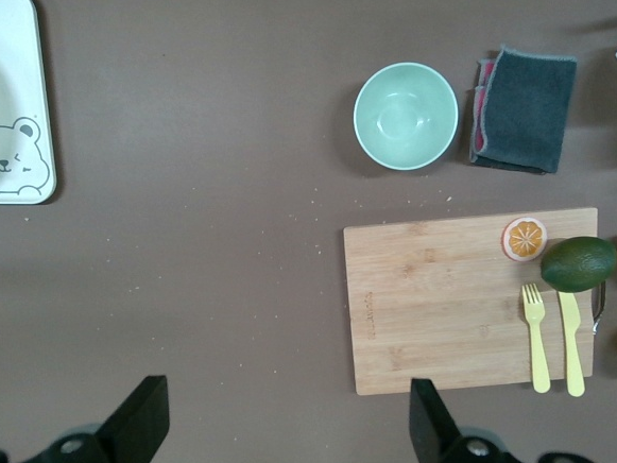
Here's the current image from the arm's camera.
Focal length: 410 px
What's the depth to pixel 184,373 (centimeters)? 59.2 centimeters, roughly.
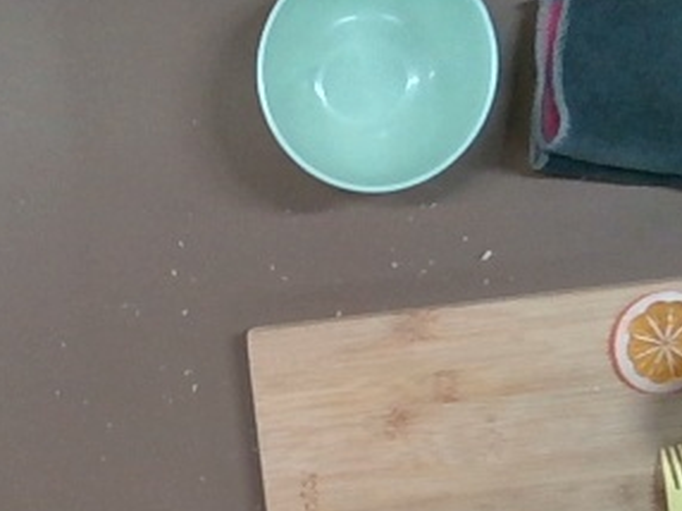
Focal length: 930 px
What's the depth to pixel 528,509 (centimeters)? 54.9 centimeters, roughly.
